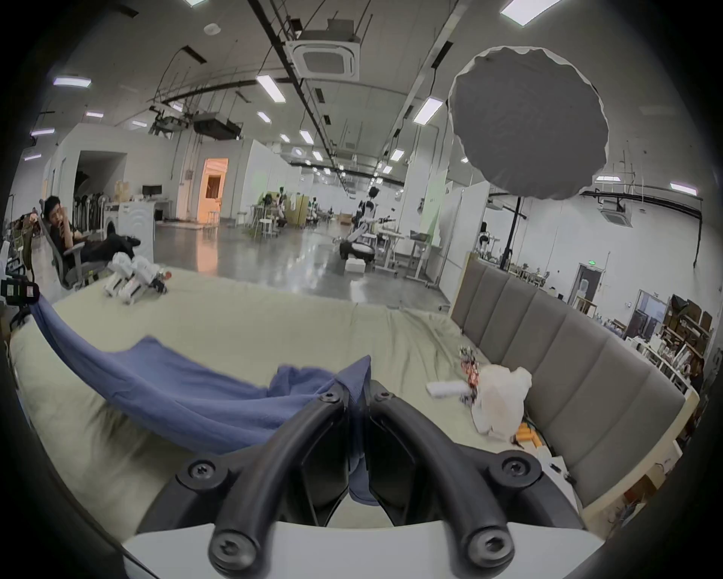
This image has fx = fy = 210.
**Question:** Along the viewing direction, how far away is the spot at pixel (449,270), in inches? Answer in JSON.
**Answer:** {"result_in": 125}

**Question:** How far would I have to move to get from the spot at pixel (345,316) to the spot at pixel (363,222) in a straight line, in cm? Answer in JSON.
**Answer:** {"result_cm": 339}

